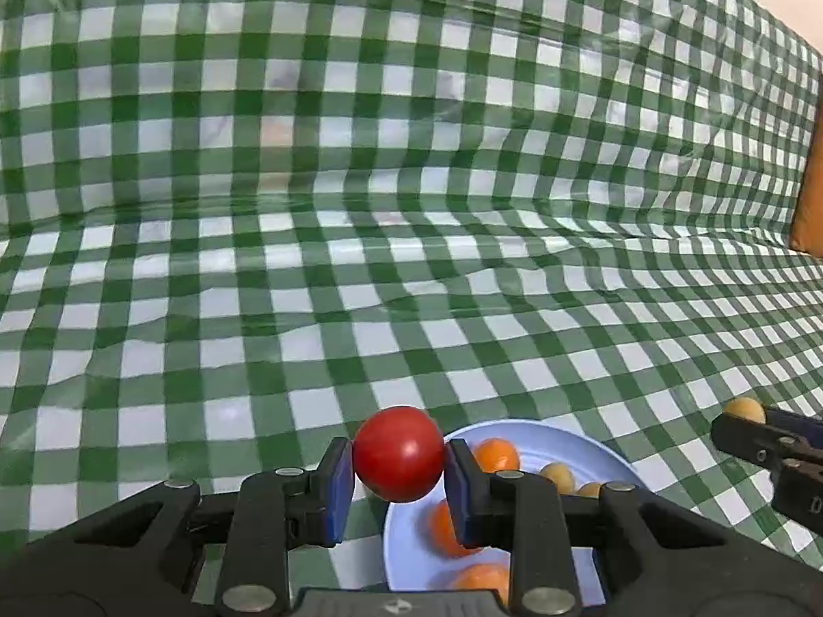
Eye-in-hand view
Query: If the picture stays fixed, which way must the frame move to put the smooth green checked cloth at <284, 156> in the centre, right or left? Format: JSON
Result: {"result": "left"}
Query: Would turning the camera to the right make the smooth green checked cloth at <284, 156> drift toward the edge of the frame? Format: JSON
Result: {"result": "yes"}
